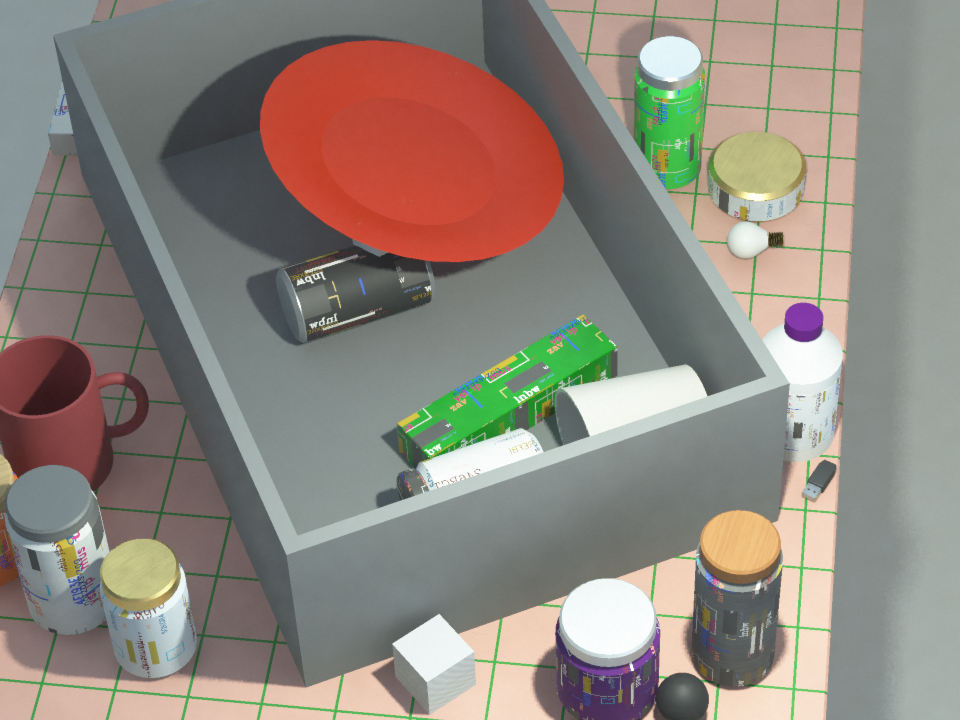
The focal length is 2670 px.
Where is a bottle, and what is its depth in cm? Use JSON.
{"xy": [807, 380], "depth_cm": 208.8}
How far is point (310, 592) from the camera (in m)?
1.950
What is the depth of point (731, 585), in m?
1.925
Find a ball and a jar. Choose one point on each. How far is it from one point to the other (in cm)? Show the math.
Ball: at (682, 697), depth: about 197.4 cm
Jar: at (58, 547), depth: about 198.6 cm
Offset across the image: about 47.7 cm
Depth offset = 198.6 - 197.4 = 1.2 cm
Distance = sqrt(offset across the image^2 + depth offset^2) = sqrt(47.7^2 + 1.2^2) = 47.7 cm
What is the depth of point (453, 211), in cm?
222.1
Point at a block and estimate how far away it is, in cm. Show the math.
Position in the image: (434, 664)
Opposite edges: (413, 631), (455, 696)
Apparent size = sqrt((455 - 413)^2 + (696 - 631)^2) = 77 px
True size: about 6.0 cm
Distance = focal length * true size / apparent size = 2670 * 6.0 / 77 = 208.1 cm
